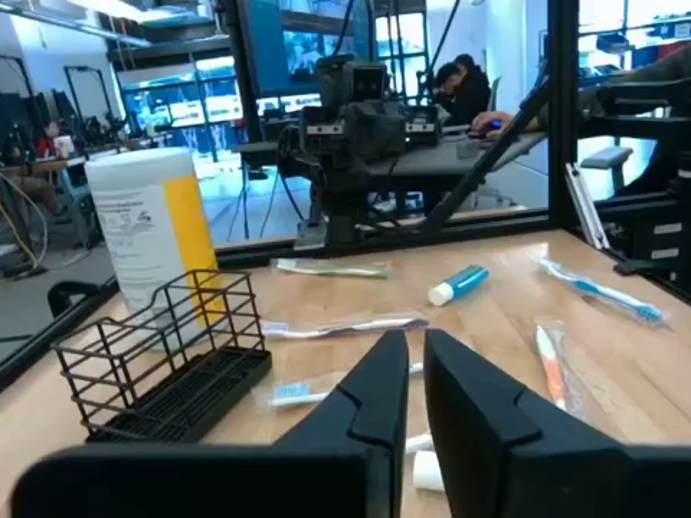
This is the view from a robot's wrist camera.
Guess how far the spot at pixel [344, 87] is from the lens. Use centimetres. Depth: 61 centimetres.
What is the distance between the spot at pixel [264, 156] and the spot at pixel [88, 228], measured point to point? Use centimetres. They're about 360 centimetres apart.
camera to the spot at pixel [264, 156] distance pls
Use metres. Roughly 1.29 metres from the viewpoint.
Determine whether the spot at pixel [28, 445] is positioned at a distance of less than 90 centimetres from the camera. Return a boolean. True
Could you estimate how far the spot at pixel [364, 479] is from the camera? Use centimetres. Its depth is about 4 centimetres.
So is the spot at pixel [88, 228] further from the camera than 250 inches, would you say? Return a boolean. False
